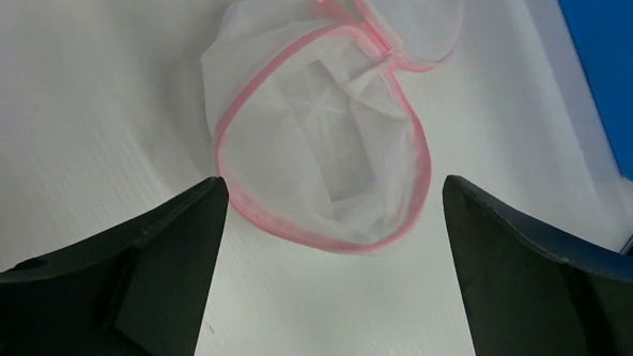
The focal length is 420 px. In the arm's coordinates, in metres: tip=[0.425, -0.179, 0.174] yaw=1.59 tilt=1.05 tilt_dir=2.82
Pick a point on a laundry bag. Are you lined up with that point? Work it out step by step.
Laundry bag: pixel (321, 152)
Where the gripper would land, going straight down: (235, 180)
Gap right in the picture ≈ 0.075 m
Gap up in the picture ≈ 0.020 m
Picture right, in the arm's axes = (cos(yaw), sin(yaw)) = (cos(1.59), sin(1.59)) = (-0.019, 1.000)
Picture up, in the arm's axes = (-sin(yaw), cos(yaw)) = (-1.000, -0.019)
Move = gap right × picture right + gap up × picture up = 0.075 × (-0.019, 1.000) + 0.020 × (-1.000, -0.019) = (-0.021, 0.075) m
Goal = tip + move = (0.425, -0.179) + (-0.021, 0.075) = (0.404, -0.104) m
Distance to move = √((-0.021)² + 0.075²) = 0.078 m
Lined up (within 0.02 m)? 0.078 ≥ 0.02, so no
